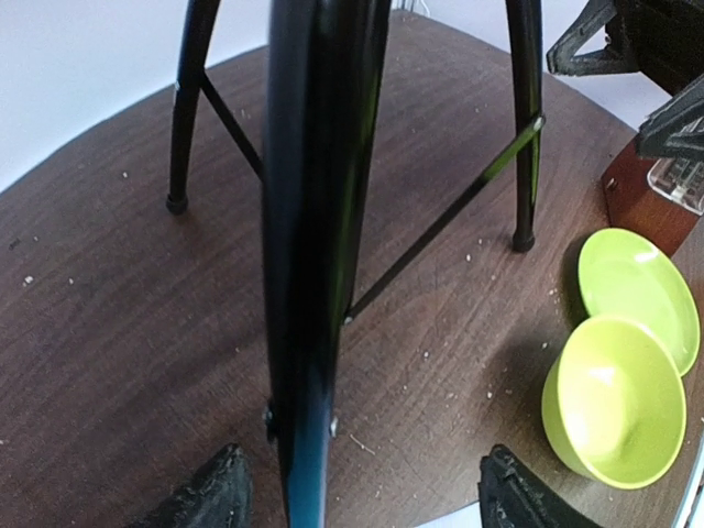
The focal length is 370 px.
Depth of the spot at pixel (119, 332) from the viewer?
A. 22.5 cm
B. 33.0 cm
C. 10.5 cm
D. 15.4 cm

A

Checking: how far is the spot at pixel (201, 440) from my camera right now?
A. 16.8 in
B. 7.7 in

B

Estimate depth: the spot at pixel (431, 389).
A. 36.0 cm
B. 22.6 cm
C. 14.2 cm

B

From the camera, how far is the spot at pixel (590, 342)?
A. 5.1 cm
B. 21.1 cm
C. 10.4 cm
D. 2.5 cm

B

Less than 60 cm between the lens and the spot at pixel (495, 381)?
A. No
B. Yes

B

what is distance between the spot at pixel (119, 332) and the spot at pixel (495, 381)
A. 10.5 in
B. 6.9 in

A

